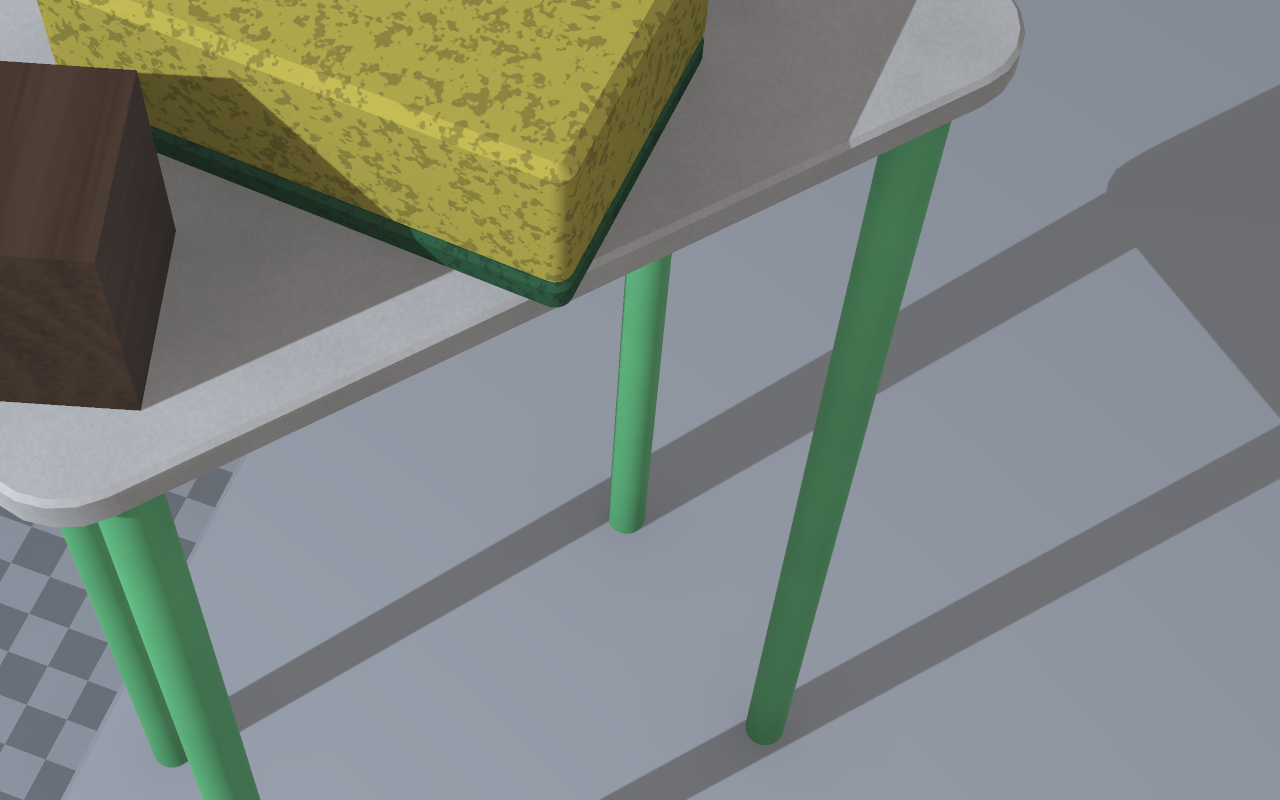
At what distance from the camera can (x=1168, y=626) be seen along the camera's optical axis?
641mm

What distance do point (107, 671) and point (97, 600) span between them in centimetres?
93.3

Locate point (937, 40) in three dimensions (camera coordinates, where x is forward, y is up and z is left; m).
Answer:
(0.359, 0.060, -0.050)

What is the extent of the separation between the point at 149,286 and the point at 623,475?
31.1 cm

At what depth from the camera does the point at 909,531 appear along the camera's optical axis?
0.65 meters

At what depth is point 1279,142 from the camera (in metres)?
0.73

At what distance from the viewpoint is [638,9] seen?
314 mm

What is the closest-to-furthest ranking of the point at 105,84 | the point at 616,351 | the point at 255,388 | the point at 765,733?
the point at 105,84
the point at 255,388
the point at 765,733
the point at 616,351

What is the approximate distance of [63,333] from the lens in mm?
299

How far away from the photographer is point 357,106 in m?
0.30

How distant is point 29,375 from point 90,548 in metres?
0.18

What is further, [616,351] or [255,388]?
[616,351]

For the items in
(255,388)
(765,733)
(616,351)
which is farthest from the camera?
(616,351)

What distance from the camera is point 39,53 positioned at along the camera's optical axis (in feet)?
1.15

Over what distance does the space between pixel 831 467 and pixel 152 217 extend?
0.651ft

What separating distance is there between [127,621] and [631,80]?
0.865ft

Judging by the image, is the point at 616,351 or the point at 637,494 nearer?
the point at 637,494

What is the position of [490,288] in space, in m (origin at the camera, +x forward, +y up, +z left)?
(0.330, 0.017, 0.023)

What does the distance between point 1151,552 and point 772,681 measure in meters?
0.14

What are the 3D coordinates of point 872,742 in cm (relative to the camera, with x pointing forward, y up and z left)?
(61.8, -9.9, -6.7)

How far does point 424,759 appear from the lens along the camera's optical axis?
1.999ft

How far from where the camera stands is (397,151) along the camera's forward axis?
31.0cm
